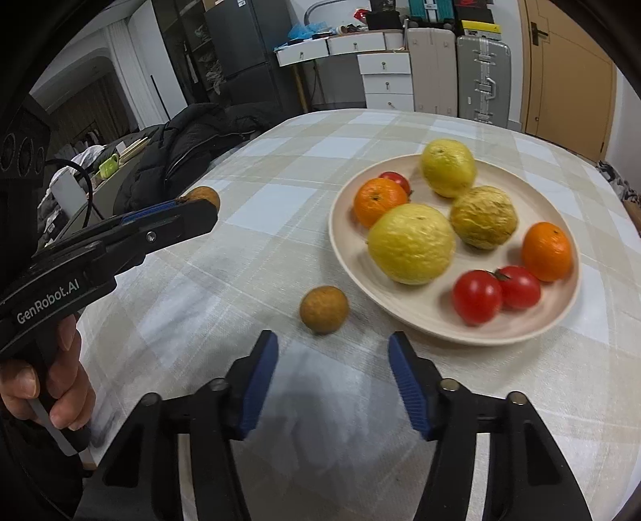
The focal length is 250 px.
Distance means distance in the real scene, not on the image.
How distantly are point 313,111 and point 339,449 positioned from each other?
2.664 meters

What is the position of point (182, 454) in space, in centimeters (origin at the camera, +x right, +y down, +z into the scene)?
(-9.6, 11.4, 10.4)

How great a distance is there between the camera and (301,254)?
0.187 meters

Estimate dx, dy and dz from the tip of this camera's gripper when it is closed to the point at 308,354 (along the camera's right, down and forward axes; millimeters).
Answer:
(-15, 9, 8)

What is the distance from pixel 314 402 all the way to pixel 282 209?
0.178 meters

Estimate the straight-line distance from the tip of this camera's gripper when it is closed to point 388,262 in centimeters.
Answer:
5.4

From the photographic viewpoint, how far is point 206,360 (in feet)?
0.472

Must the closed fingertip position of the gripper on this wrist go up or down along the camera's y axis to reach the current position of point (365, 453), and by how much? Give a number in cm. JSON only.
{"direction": "down", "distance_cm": 5.2}

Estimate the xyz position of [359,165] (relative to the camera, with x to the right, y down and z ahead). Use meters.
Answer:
(0.032, -0.128, 0.262)

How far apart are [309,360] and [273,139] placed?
407 mm

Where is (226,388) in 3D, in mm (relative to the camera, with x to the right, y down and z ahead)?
(-36, 38, 72)

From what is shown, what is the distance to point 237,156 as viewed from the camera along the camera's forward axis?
14.80 inches

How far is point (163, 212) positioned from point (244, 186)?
0.217 meters

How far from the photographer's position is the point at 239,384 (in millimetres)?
77

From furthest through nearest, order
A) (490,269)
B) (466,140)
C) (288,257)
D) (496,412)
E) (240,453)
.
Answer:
(466,140)
(288,257)
(490,269)
(240,453)
(496,412)

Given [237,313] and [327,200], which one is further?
[327,200]

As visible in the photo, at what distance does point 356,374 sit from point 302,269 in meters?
0.085

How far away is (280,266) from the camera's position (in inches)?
7.19

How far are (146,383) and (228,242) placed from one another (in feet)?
0.486

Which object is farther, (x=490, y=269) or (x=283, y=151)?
(x=283, y=151)

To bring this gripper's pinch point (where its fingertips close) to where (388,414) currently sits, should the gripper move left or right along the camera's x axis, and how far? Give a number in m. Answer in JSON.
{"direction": "right", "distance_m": 0.028}

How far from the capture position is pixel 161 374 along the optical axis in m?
0.143

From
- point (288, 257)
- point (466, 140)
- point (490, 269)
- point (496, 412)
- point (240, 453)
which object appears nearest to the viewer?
point (496, 412)

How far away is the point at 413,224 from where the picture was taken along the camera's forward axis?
12.4 cm

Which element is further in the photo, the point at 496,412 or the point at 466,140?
the point at 466,140

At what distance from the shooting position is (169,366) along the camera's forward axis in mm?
146

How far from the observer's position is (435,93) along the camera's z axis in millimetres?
1128
